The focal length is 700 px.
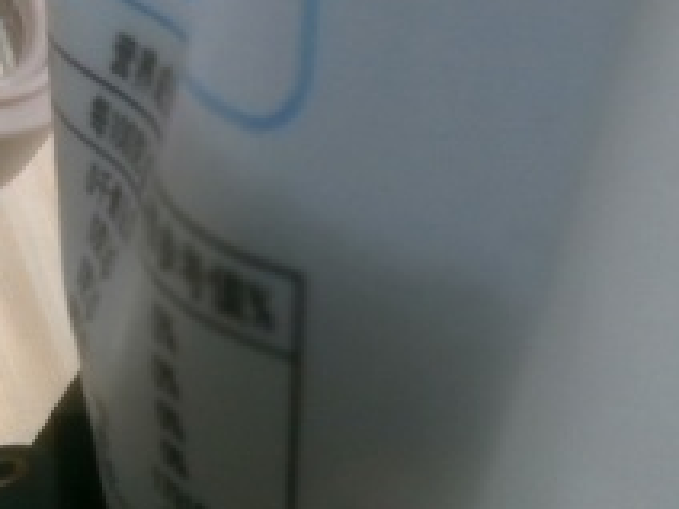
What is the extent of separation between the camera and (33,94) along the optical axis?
9.3 centimetres

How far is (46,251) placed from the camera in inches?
8.34

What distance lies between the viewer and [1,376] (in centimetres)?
17.4

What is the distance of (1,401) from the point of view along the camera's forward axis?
0.170 metres

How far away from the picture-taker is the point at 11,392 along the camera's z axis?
0.173 meters

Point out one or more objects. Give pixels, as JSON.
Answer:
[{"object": "carton", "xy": [443, 232]}]

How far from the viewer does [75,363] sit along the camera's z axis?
0.195 meters
